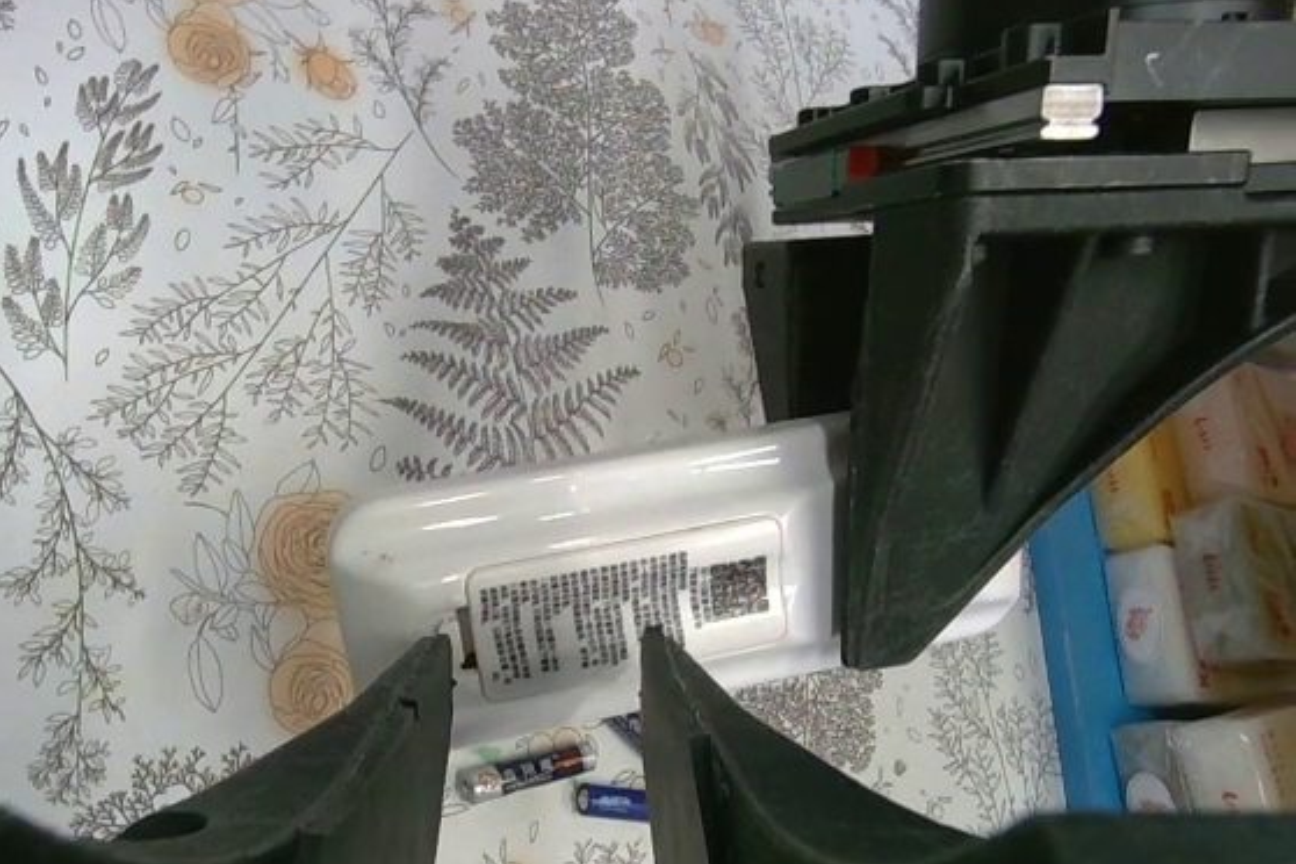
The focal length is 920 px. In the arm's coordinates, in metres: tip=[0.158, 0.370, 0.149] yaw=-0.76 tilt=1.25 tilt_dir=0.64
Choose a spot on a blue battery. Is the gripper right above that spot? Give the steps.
Blue battery: pixel (612, 802)
Going straight down, the gripper lands at: (532, 662)
Offset right in the image ≈ 0.083 m
Offset up in the image ≈ -0.015 m
Image right, in the arm's axes = (cos(yaw), sin(yaw)) = (cos(-0.76), sin(-0.76)) = (0.725, -0.689)
Image up, in the arm's axes = (-sin(yaw), cos(yaw)) = (0.689, 0.725)
Move = offset right · image right + offset up · image up = 0.083 · (0.725, -0.689) + (-0.015) · (0.689, 0.725) = (0.050, -0.068) m
New position = tip + move = (0.158, 0.370) + (0.050, -0.068) = (0.208, 0.302) m
Length of the move = √(0.050² + (-0.068)²) = 0.084 m
Lined up (within 0.02 m)? 0.084 ≥ 0.02, so no
